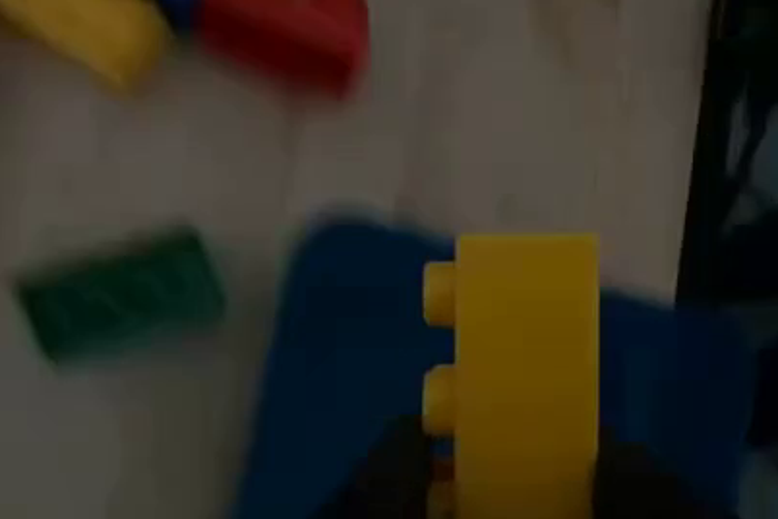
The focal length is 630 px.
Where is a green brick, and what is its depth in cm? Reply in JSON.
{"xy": [120, 295], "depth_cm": 21.7}
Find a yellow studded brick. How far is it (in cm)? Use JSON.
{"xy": [525, 365], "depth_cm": 8.4}
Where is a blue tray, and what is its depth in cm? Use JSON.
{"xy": [328, 396], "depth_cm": 25.1}
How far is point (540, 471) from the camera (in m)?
0.082
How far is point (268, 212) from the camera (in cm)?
25.6
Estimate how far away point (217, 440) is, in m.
0.249
